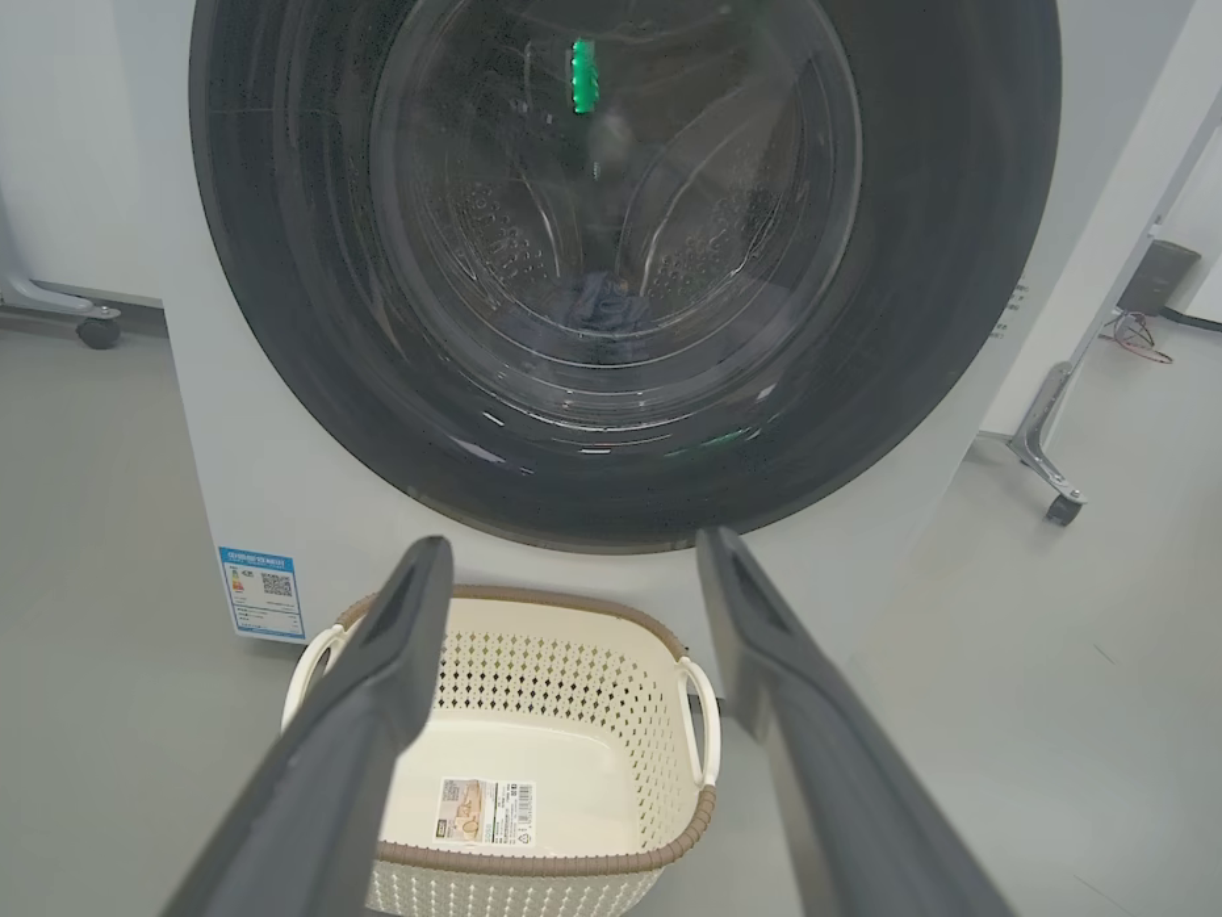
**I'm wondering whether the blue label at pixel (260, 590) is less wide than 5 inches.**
Yes

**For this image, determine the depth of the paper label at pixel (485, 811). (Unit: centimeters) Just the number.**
53.3

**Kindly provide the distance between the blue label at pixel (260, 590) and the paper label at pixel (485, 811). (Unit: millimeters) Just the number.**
271

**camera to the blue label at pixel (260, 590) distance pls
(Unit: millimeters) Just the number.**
561

